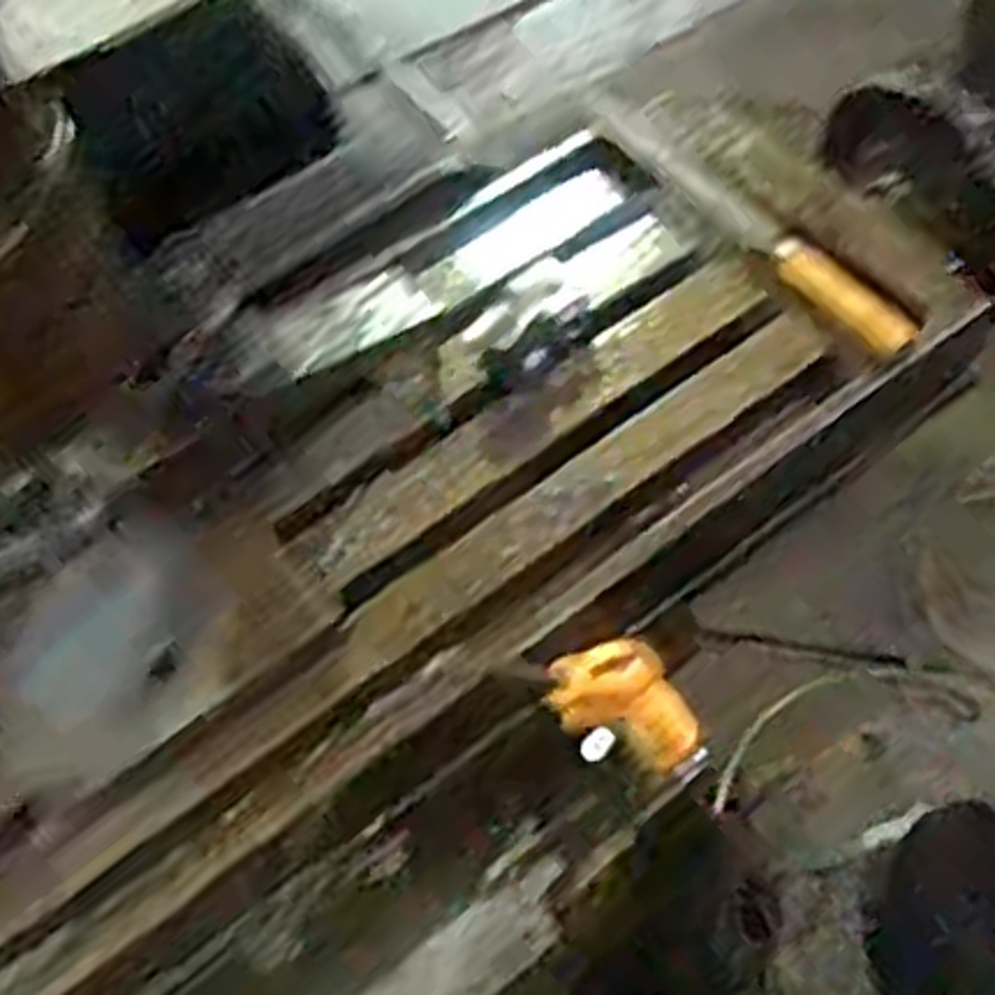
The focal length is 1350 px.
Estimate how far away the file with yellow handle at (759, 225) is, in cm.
67.8
